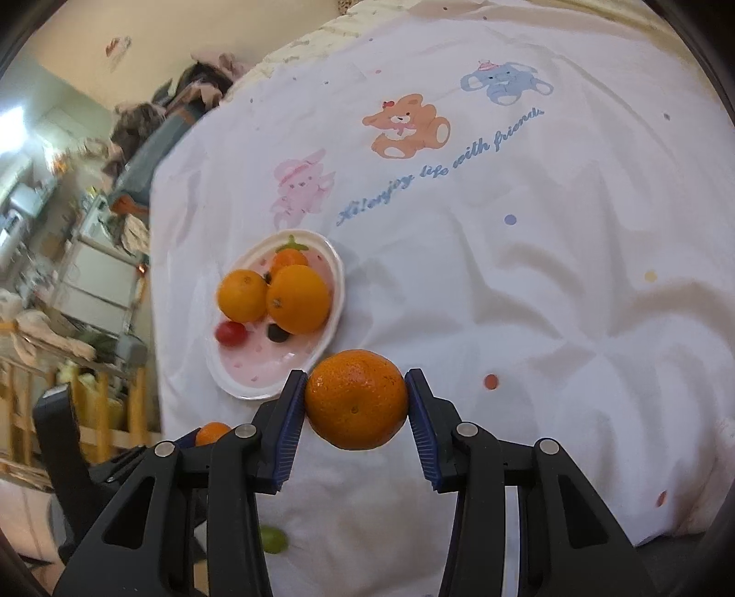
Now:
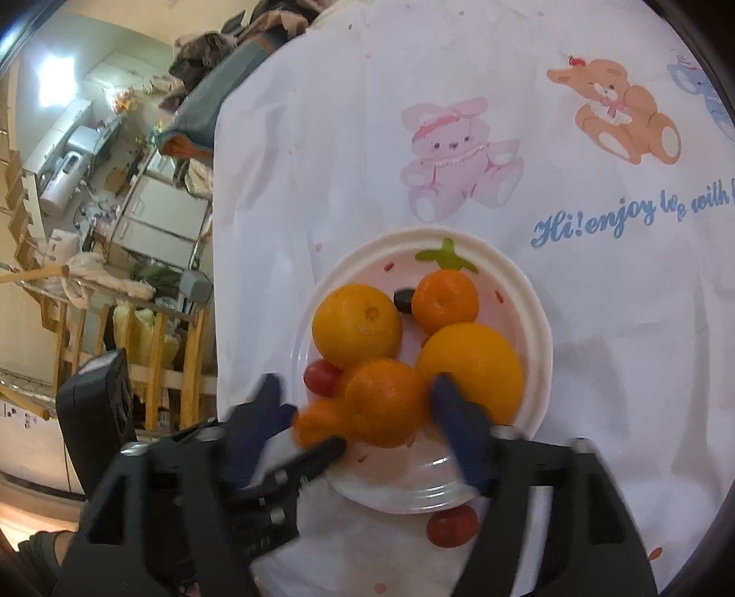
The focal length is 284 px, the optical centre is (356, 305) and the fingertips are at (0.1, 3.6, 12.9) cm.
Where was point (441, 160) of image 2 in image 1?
[293, 194]
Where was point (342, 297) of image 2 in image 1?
[231, 276]
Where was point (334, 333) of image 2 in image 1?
[227, 293]
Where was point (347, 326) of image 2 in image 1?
[234, 288]
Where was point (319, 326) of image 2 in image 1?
[220, 294]
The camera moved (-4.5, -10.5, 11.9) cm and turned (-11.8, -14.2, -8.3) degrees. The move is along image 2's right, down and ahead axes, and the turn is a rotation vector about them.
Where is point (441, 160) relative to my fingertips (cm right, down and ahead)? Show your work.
Match in image 1: (293, 194)
Lens distortion: too large to triangulate
Depth by eye ≈ 21.4 cm
Right of the camera ≈ 7.3 cm
Down from the camera ≈ -12.5 cm
From the fingertips = (right, down, depth) - fingertips = (7.3, -12.5, 21.4) - (0.1, 3.6, 12.9) = (7.2, -16.1, 8.5) cm
Would the fingertips close on that exact spot? no
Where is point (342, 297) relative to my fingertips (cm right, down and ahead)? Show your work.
Match in image 1: (231, 276)
Lens distortion: small
Without the rotation = (231, 276) rotated by (11.8, 14.2, 8.3) degrees = (314, 206)
Parallax in y = 206 - 297 = -91 px
Pixels from centre = 206 - 305 = -99 px
Depth = (focal length × move down - pixels from centre × move ahead) / parallax = (284 × (-10.5) - (-99) × 11.9) / (-91) = (-2982 - (-1178.1)) / (-91) = -1803.9 / (-91) = 19.8 cm
Right of the camera = (x - centre x) × depth / focal length = (342 - 356) × 19.8 / 284 = -1.0 cm
Down from the camera = (y - centre y) × depth / focal length = (297 - 305) × 19.8 / 284 = -0.6 cm
From the fingertips = (right, down, depth) - fingertips = (-1.0, -0.6, 19.8) - (0.1, 3.6, 12.9) = (-1.1, -4.2, 6.9) cm
Would the fingertips close on that exact spot? no
